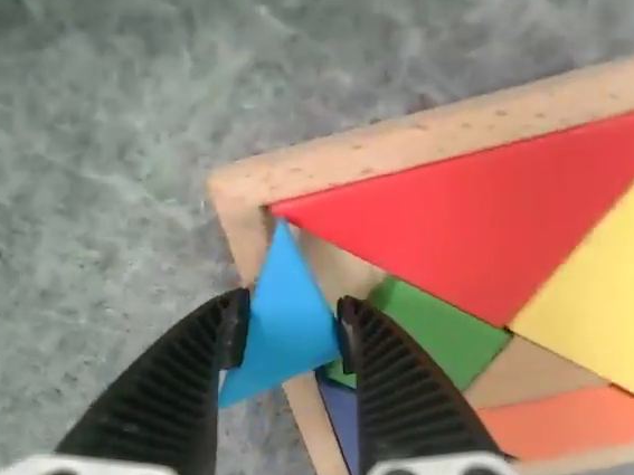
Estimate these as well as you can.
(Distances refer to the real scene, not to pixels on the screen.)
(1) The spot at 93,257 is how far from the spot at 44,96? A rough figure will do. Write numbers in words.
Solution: Four centimetres.
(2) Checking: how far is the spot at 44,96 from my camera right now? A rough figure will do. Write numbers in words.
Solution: Eleven centimetres.
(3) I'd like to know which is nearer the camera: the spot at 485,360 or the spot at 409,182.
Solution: The spot at 409,182.
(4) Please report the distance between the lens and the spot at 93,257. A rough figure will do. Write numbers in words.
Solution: Thirteen centimetres.
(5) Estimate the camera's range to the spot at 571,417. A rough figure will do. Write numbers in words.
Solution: Fifteen centimetres.
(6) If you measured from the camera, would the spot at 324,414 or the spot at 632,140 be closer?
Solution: The spot at 632,140.
